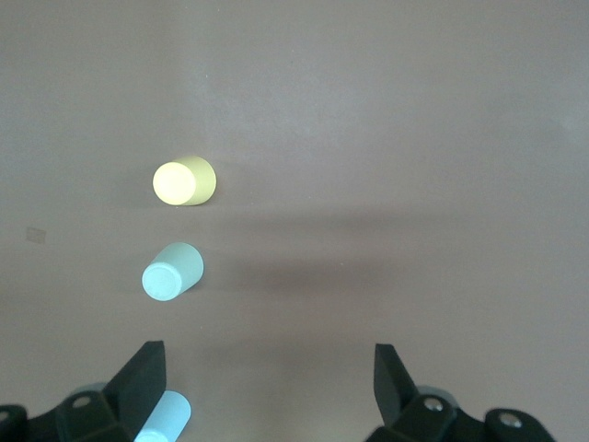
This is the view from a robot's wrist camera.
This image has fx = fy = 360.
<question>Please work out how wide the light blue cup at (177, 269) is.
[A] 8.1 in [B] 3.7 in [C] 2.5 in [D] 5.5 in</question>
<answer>C</answer>
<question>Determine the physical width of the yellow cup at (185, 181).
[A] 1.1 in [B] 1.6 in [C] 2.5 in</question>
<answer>C</answer>
